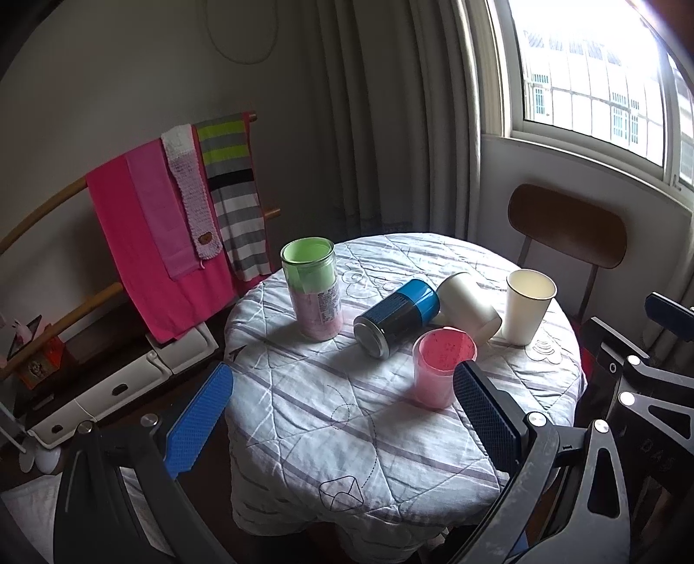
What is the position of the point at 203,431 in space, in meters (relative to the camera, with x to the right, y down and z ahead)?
(-0.050, 0.052, 0.076)

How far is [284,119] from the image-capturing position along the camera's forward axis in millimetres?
1229

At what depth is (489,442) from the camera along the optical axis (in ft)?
0.227

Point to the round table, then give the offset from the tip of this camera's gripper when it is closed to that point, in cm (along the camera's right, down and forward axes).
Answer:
(390, 442), offset (4.8, 12.1, 10.2)

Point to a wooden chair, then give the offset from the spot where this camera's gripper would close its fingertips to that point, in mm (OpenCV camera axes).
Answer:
[568, 234], offset (706, -198, 469)

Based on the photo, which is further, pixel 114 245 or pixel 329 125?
pixel 329 125

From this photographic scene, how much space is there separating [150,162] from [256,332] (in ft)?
2.776

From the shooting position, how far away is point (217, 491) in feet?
2.178

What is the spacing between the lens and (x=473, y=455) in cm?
20.0

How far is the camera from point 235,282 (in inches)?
44.46

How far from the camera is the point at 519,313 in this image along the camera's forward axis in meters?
0.273

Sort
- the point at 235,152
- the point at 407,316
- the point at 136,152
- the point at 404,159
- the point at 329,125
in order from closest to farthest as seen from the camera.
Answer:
the point at 407,316 → the point at 136,152 → the point at 235,152 → the point at 404,159 → the point at 329,125

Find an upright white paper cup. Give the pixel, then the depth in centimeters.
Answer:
(526, 313), 26.6 centimeters

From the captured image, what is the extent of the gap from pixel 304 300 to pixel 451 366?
0.631 ft

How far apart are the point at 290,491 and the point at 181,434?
210mm

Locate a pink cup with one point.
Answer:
(440,368)

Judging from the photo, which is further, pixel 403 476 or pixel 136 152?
pixel 136 152

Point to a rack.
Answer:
[67, 191]

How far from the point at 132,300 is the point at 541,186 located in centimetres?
154.4

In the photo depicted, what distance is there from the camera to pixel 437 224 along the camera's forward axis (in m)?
0.982

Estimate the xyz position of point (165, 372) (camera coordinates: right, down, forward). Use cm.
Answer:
(-83.1, 40.3, 101.5)

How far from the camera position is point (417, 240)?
0.568 meters
